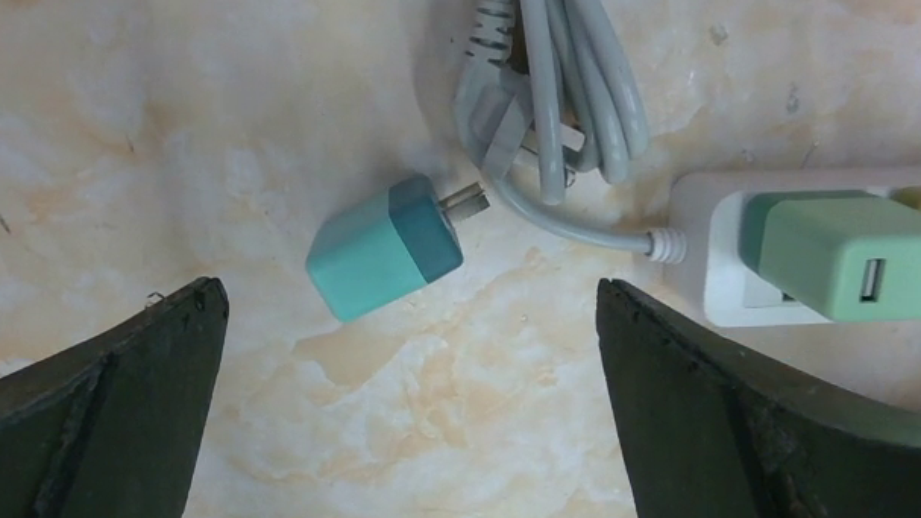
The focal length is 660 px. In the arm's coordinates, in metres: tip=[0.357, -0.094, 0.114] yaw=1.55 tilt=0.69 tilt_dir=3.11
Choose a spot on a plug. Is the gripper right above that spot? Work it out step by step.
Plug: pixel (851, 251)
Spot straight below the gripper: (408, 246)
Error right in the picture ~ 0.116 m
Error up in the picture ~ 0.005 m
Picture right, in the arm's axes = (cos(yaw), sin(yaw)) = (cos(1.55), sin(1.55)) = (0.021, 1.000)
Picture up, in the arm's axes = (-sin(yaw), cos(yaw)) = (-1.000, 0.021)
Move = error right * picture right + error up * picture up = 0.116 * (0.021, 1.000) + 0.005 * (-1.000, 0.021) = (-0.003, 0.116) m
New position = tip + move = (0.357, -0.094) + (-0.003, 0.116) = (0.354, 0.022) m
Distance to move = sqrt((-0.003)**2 + 0.116**2) = 0.116 m
Lined up (within 0.02 m)? 0.116 >= 0.02, so no
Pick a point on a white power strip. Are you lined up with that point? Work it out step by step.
White power strip: pixel (732, 295)
Spot straight below the gripper: (408, 246)
Error right in the picture ~ 0.110 m
Error up in the picture ~ -0.021 m
Picture right, in the arm's axes = (cos(yaw), sin(yaw)) = (cos(1.55), sin(1.55)) = (0.021, 1.000)
Picture up, in the arm's axes = (-sin(yaw), cos(yaw)) = (-1.000, 0.021)
Move = error right * picture right + error up * picture up = 0.110 * (0.021, 1.000) + (-0.021) * (-1.000, 0.021) = (0.023, 0.110) m
New position = tip + move = (0.357, -0.094) + (0.023, 0.110) = (0.380, 0.016) m
Distance to move = sqrt(0.023**2 + 0.110**2) = 0.112 m
Lined up (within 0.02 m)? 0.112 >= 0.02, so no
